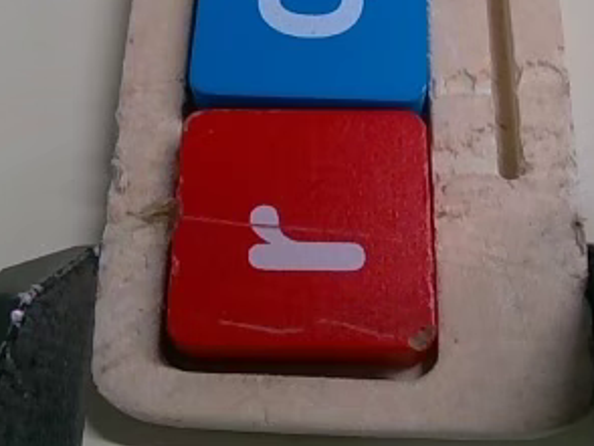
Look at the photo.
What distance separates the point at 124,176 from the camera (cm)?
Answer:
11 centimetres.
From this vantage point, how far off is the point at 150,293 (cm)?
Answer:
10 centimetres.
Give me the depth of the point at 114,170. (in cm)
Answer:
11 centimetres.
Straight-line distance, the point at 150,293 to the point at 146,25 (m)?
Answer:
0.04 metres.
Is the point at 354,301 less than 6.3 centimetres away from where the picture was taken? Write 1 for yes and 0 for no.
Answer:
0
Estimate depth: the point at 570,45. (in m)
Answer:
0.12 metres.
